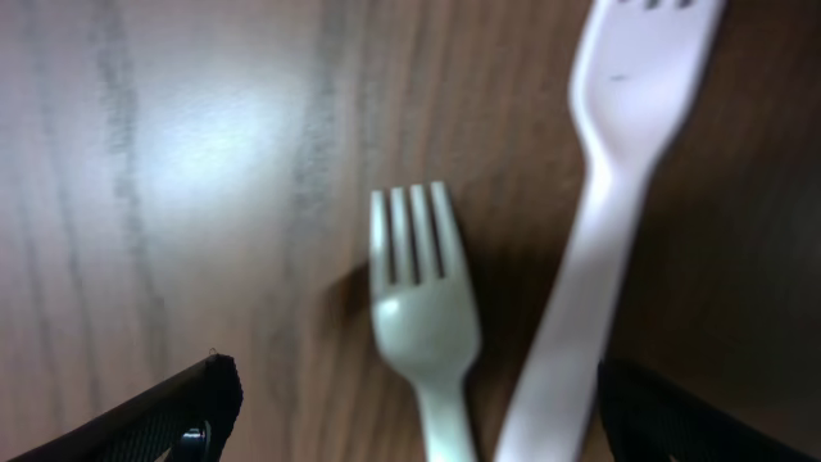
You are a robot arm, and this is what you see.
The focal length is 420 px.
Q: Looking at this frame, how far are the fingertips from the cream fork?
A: 22 mm
